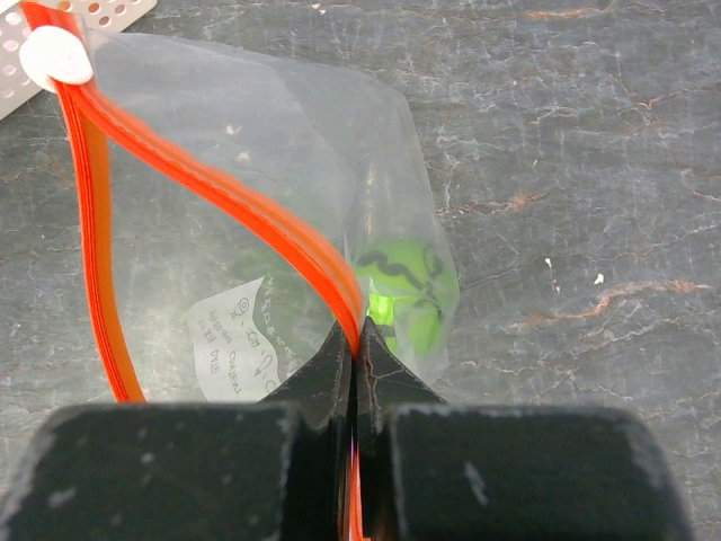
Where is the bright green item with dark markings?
It is inside the clear plastic bag.
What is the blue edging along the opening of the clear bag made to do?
The edging is orange rather than blue, and it looks like a zip closure for the bag.
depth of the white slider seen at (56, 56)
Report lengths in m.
Around 0.118 metres.
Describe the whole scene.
A dark gripper is pinching the edge of a clear plastic bag that has an orange zip strip and a white slider. A bright green item with dark markings and a piece of white paper with writing can be seen through the bag. It is all over a dark grey, stone-like surface with pale and rusty veins, and part of a pale perforated object shows in the top left corner.
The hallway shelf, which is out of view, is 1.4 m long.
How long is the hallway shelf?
The hallway shelf is 1.4 m long.
